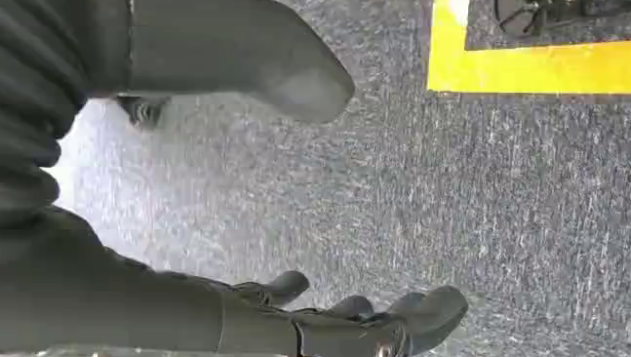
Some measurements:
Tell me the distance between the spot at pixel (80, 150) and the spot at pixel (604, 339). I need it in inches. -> A straight line from the spot at pixel (80, 150) to the spot at pixel (604, 339) would be 71.7 inches long.
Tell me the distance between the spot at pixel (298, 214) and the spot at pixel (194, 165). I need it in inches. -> A straight line from the spot at pixel (298, 214) to the spot at pixel (194, 165) would be 15.8 inches long.
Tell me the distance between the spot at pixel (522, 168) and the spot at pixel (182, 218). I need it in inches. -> A straight line from the spot at pixel (522, 168) to the spot at pixel (182, 218) would be 37.1 inches long.
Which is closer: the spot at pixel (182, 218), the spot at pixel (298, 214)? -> Depth-wise, of the spot at pixel (182, 218) and the spot at pixel (298, 214), the nearer is the spot at pixel (298, 214).
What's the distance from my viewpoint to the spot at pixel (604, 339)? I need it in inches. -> The depth of the spot at pixel (604, 339) is 19.2 inches.
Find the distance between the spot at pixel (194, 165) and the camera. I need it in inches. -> Seen from the camera, the spot at pixel (194, 165) lies at a depth of 44.9 inches.
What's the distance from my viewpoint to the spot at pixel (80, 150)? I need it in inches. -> The depth of the spot at pixel (80, 150) is 68.7 inches.
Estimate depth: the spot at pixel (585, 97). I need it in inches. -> The scene depth at the spot at pixel (585, 97) is 19.2 inches.
